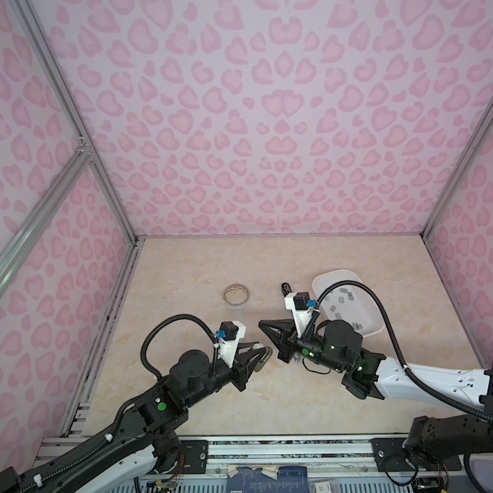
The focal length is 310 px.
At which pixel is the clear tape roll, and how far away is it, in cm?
(236, 294), 105.5 cm
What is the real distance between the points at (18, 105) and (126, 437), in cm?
76.9
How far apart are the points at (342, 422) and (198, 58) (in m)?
1.025
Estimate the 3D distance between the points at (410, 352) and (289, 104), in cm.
81.7
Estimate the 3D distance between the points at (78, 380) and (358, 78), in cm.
119.0
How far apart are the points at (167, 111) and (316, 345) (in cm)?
77.1
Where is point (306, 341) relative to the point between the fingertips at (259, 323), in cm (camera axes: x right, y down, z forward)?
9.7, 1.9, -9.1
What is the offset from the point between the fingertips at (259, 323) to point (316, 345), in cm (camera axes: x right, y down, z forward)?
11.9, 3.2, -7.6
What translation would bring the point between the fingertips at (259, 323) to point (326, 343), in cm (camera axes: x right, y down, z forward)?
12.9, 1.3, -13.2
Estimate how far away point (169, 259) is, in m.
1.175
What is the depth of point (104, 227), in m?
1.087
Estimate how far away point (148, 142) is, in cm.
96.7
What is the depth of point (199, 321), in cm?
59.7
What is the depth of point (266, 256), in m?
1.171
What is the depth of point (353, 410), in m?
0.821
